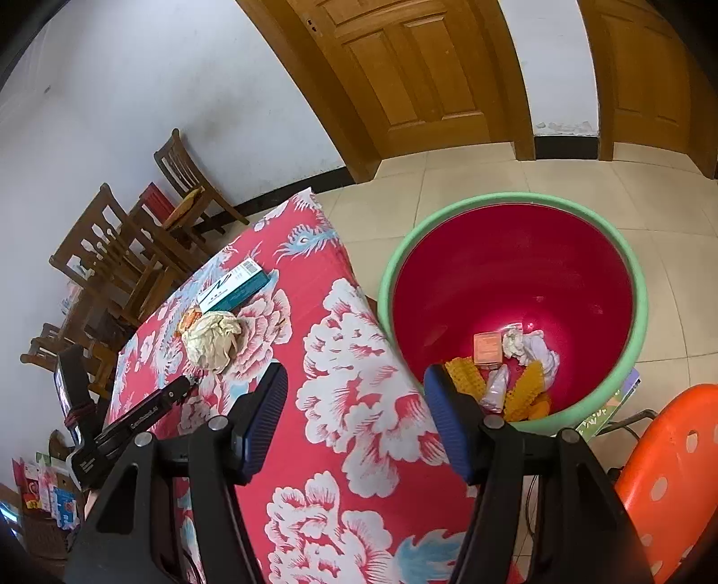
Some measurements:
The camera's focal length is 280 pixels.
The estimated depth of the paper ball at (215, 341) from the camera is 25 centimetres.
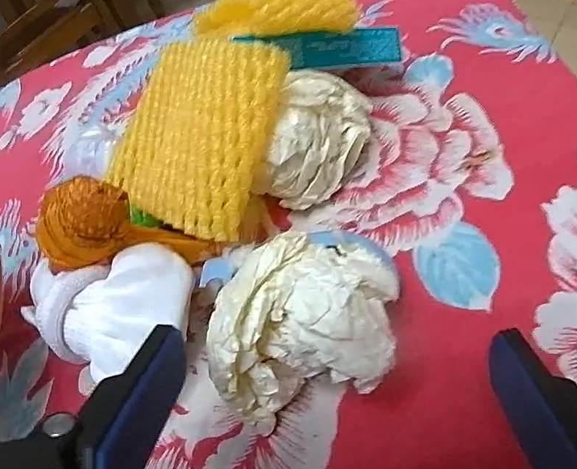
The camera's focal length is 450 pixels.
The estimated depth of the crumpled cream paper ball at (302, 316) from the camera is 12 centimetres.
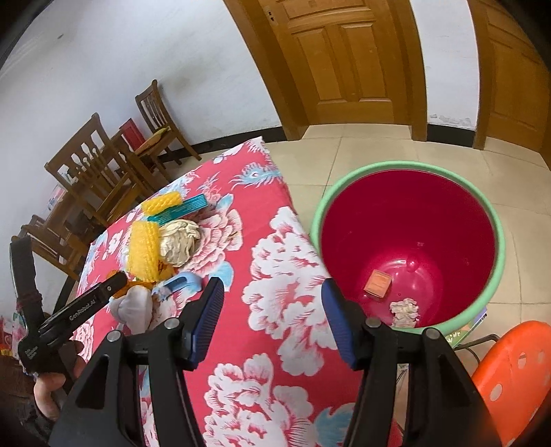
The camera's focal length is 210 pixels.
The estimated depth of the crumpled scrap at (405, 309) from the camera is 32 centimetres.
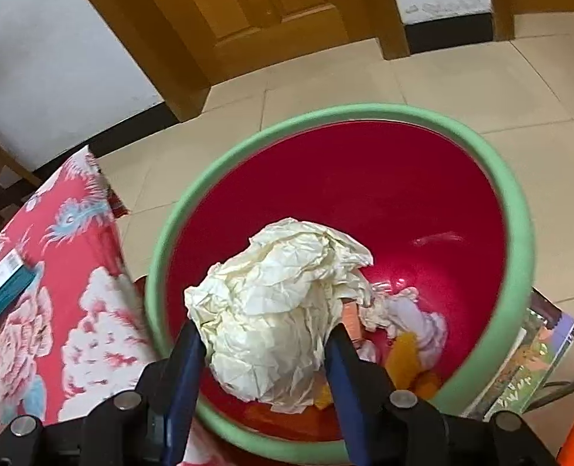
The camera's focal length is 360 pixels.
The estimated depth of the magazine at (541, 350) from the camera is 32 centimetres.
